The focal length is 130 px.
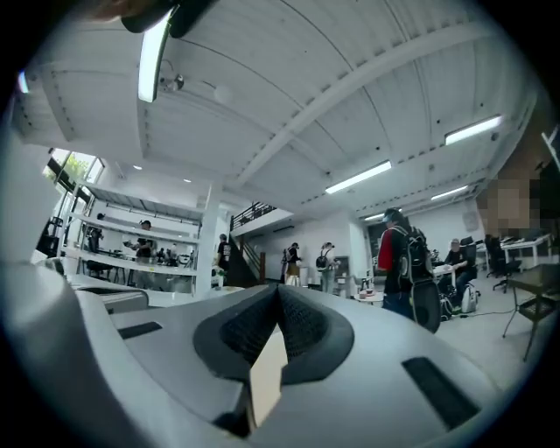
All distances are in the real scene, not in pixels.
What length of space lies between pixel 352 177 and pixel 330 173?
593 mm

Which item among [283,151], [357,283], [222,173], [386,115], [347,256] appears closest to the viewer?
[386,115]

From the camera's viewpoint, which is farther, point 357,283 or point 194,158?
point 357,283

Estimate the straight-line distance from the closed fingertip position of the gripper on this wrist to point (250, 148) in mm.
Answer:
2254

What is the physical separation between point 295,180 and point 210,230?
197.2cm

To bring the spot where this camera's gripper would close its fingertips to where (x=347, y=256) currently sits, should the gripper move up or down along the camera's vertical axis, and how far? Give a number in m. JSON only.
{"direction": "down", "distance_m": 0.989}

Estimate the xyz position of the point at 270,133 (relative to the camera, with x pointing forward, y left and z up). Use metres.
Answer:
(1.683, 0.132, 1.264)

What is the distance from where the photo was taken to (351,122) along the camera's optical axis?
4.652 feet

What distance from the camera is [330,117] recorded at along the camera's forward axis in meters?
1.41

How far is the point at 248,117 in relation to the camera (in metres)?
1.43

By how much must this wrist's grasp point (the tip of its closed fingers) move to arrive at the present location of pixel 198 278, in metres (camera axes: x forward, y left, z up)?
(1.628, 1.233, -0.807)

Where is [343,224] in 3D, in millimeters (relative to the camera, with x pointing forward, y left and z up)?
(4008, -2028, -78)

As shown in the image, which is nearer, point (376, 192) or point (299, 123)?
point (299, 123)

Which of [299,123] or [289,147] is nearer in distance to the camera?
[299,123]

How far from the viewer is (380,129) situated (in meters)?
1.43

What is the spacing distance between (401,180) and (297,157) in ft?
8.72

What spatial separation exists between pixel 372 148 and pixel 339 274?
3399 mm

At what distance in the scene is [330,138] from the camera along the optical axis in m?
1.73

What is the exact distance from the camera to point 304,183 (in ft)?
9.52

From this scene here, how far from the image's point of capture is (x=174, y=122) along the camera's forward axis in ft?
4.25

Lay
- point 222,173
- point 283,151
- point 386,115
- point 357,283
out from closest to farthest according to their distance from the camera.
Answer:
point 386,115 → point 283,151 → point 222,173 → point 357,283

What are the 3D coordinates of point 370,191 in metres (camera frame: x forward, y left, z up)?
(3.058, -2.385, 0.814)

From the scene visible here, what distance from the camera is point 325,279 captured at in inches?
131.90

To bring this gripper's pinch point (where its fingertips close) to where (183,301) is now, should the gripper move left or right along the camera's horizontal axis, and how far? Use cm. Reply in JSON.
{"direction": "left", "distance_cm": 126.5}

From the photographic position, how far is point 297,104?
126.7cm

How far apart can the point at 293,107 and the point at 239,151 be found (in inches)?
43.84

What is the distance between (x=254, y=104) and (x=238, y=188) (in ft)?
5.60
